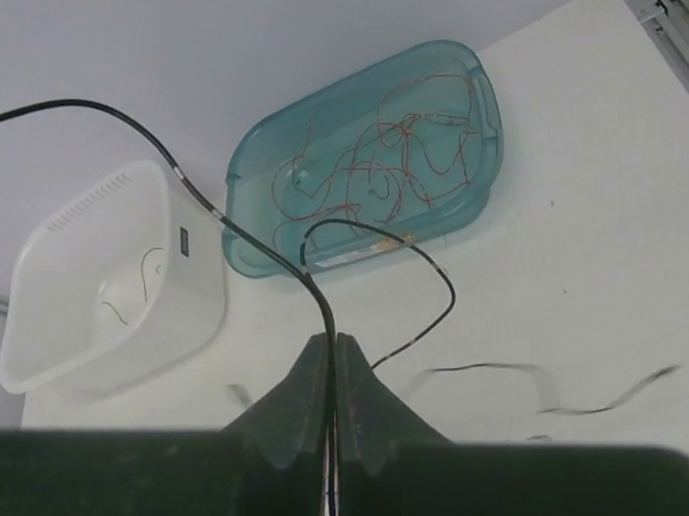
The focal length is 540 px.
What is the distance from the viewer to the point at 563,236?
0.561 meters

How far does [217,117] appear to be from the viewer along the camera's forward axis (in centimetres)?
74.6

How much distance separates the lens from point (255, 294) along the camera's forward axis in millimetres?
751

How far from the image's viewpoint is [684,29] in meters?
0.609

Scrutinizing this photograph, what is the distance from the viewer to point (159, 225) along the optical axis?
85.3cm

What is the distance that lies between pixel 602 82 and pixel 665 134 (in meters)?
0.100

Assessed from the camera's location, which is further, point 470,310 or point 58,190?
point 58,190

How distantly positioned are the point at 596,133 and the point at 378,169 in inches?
10.31

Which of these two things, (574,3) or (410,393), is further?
(574,3)

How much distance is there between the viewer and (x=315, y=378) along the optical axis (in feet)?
0.340

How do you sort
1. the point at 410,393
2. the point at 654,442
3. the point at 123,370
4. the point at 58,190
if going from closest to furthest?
the point at 654,442, the point at 410,393, the point at 123,370, the point at 58,190

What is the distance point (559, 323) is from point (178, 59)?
536mm

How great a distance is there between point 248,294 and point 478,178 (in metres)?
0.368

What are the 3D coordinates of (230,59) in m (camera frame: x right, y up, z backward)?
(-0.142, 0.248, -0.674)

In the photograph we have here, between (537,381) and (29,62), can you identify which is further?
(29,62)

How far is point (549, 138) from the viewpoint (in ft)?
2.021

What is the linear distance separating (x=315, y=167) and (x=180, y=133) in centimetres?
19.7

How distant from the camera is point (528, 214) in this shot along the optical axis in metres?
0.592

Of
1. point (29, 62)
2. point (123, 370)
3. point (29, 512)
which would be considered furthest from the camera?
point (123, 370)

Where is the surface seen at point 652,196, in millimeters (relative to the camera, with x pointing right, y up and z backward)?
(304, 60, -532)

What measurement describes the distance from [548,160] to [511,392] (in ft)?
0.862

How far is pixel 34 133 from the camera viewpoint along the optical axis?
0.718 meters

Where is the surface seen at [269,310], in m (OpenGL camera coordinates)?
(-0.103, -0.072, -0.727)
